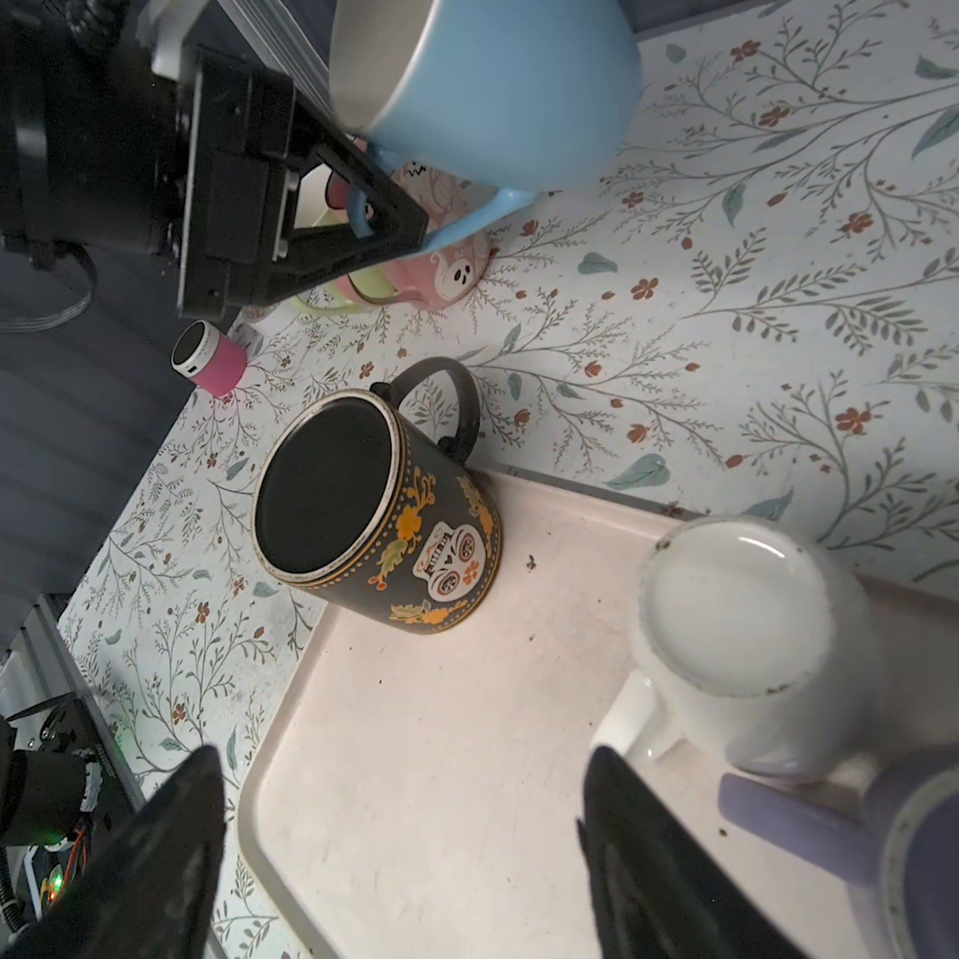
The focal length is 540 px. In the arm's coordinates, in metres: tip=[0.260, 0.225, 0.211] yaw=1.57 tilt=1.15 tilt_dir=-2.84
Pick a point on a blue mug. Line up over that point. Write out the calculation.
Blue mug: pixel (482, 88)
Where the gripper would land: (652, 820)
Gap right in the picture ≈ 0.038 m (measured in the arm's xy plane; from this camera angle, the point appears left of the landing spot)
Gap up in the picture ≈ 0.182 m
Picture right, in the arm's axes = (cos(yaw), sin(yaw)) = (cos(1.57), sin(1.57)) = (0.001, 1.000)
Picture up, in the arm's axes = (-sin(yaw), cos(yaw)) = (-1.000, 0.001)
Move = gap right * picture right + gap up * picture up = 0.038 * (0.001, 1.000) + 0.182 * (-1.000, 0.001) = (-0.182, 0.038) m
Goal = tip + move = (0.260, 0.225) + (-0.182, 0.038) = (0.078, 0.263) m
Length of the move = sqrt((-0.182)^2 + 0.038^2) = 0.186 m
Lined up before moving (within 0.02 m)? 0.186 >= 0.02, so no
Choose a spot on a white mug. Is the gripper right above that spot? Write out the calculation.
White mug: pixel (759, 674)
Where the gripper would land: (652, 820)
Gap right in the picture ≈ 0.058 m
Gap up in the picture ≈ 0.027 m
Picture right, in the arm's axes = (cos(yaw), sin(yaw)) = (cos(1.57), sin(1.57)) = (0.001, 1.000)
Picture up, in the arm's axes = (-sin(yaw), cos(yaw)) = (-1.000, 0.001)
Move = gap right * picture right + gap up * picture up = 0.058 * (0.001, 1.000) + 0.027 * (-1.000, 0.001) = (-0.027, 0.058) m
Goal = tip + move = (0.260, 0.225) + (-0.027, 0.058) = (0.233, 0.283) m
Length of the move = sqrt((-0.027)^2 + 0.058^2) = 0.064 m
Lined up (within 0.02 m)? 0.064 >= 0.02, so no
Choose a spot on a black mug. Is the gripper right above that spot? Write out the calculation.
Black mug: pixel (376, 527)
Where the gripper would land: (652, 820)
Gap right in the picture ≈ -0.069 m
Gap up in the picture ≈ 0.105 m
Picture right, in the arm's axes = (cos(yaw), sin(yaw)) = (cos(1.57), sin(1.57)) = (0.001, 1.000)
Picture up, in the arm's axes = (-sin(yaw), cos(yaw)) = (-1.000, 0.001)
Move = gap right * picture right + gap up * picture up = -0.069 * (0.001, 1.000) + 0.105 * (-1.000, 0.001) = (-0.105, -0.069) m
Goal = tip + move = (0.260, 0.225) + (-0.105, -0.069) = (0.155, 0.156) m
Length of the move = sqrt((-0.105)^2 + (-0.069)^2) = 0.126 m
Lined up (within 0.02 m)? 0.126 >= 0.02, so no
